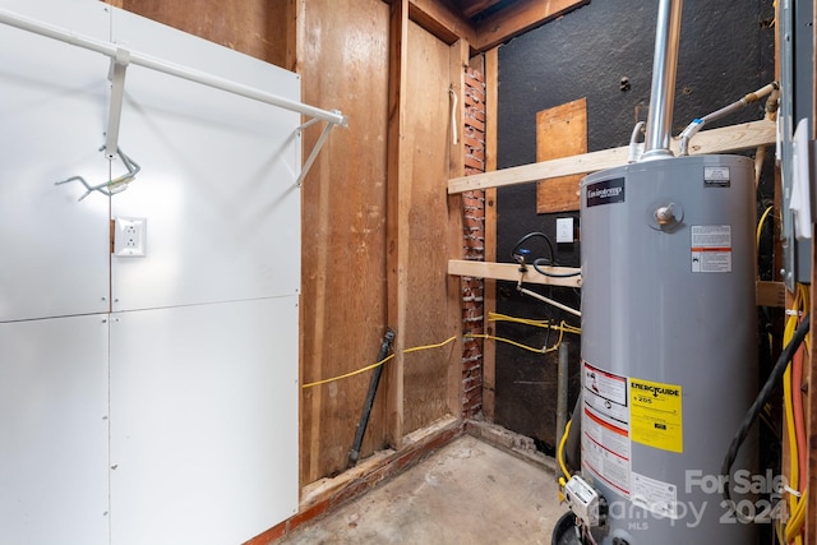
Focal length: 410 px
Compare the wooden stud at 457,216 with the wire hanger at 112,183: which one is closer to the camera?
The wire hanger
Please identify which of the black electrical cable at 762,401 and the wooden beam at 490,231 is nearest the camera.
The black electrical cable
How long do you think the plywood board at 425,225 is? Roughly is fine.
Around 2.1 metres
